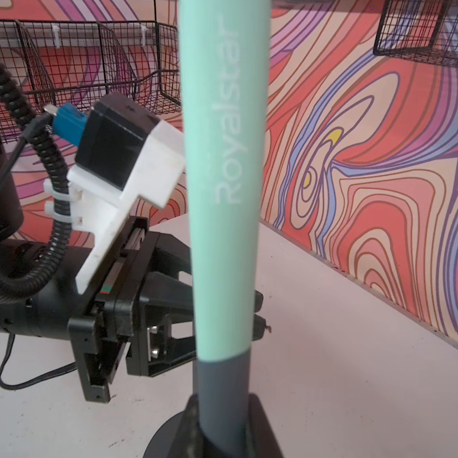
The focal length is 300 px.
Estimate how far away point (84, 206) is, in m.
0.160
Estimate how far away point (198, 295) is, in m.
0.059
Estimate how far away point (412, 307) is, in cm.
56.7
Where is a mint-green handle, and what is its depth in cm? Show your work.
Pixel: (215, 208)
Opposite edges: (187, 169), (262, 169)
Size in pixels = 262 − 187 = 75 px
Actual size ≈ 1.2 cm
Distance from the camera = focal length × actual size ÷ size in pixels = 300 × 1.2 ÷ 75 = 4.8 cm
